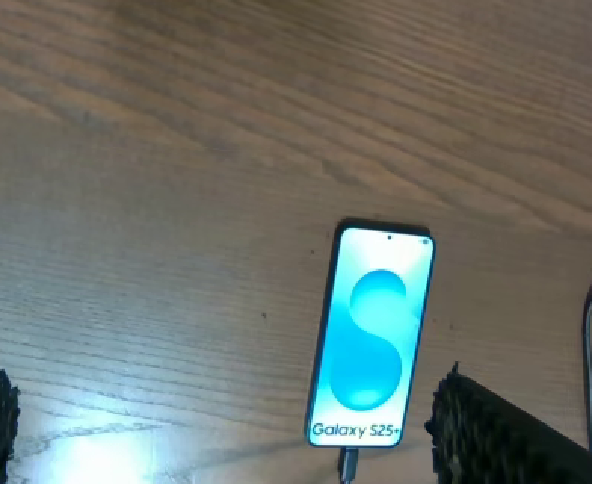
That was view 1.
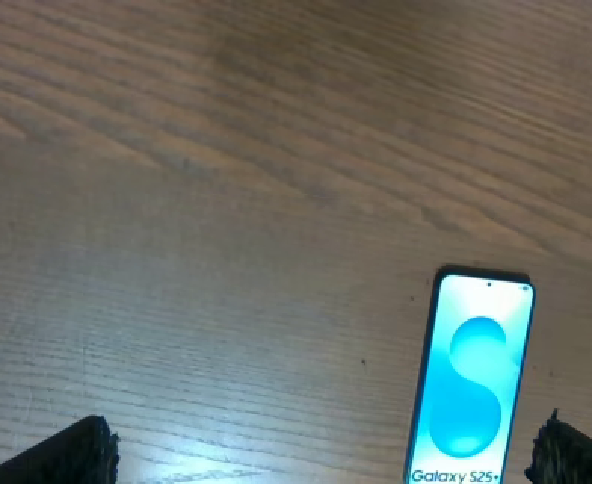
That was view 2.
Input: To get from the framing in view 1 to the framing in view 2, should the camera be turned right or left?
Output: left
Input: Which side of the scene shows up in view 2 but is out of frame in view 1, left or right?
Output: left
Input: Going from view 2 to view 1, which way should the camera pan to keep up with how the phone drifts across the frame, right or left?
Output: left
